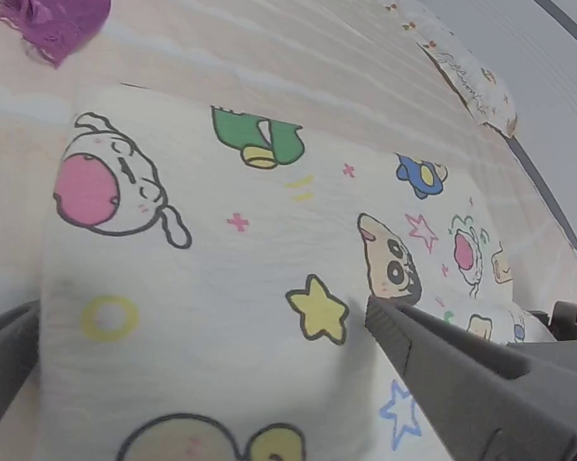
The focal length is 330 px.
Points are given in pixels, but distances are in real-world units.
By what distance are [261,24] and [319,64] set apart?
6.9 cm

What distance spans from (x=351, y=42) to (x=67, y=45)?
0.402m

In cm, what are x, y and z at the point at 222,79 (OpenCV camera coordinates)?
(-4.0, -9.4, 18.8)

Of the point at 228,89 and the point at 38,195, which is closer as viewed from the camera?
the point at 38,195

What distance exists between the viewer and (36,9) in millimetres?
100

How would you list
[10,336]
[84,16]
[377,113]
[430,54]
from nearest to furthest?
[10,336] → [84,16] → [377,113] → [430,54]

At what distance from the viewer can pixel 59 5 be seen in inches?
4.19

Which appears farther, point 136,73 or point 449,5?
point 449,5

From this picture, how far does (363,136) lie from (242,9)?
0.163 meters

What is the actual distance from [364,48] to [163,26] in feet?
1.199

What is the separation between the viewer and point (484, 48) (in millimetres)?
1073

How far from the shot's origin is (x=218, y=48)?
0.200 meters

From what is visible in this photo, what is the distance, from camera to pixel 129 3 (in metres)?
0.164

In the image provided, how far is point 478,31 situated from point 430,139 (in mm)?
1091

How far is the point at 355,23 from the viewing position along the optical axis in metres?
0.518

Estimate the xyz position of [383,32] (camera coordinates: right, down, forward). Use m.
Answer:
(0.237, -0.428, 0.655)

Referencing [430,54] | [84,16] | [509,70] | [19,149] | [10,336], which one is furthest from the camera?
[509,70]

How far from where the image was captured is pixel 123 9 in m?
0.158

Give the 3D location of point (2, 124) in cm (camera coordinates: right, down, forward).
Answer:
(-10.6, -3.4, 8.8)

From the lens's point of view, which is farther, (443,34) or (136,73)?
(443,34)

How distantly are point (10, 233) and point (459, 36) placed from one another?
149.4cm

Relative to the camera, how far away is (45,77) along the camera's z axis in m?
0.106

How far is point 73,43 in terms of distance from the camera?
11.6cm
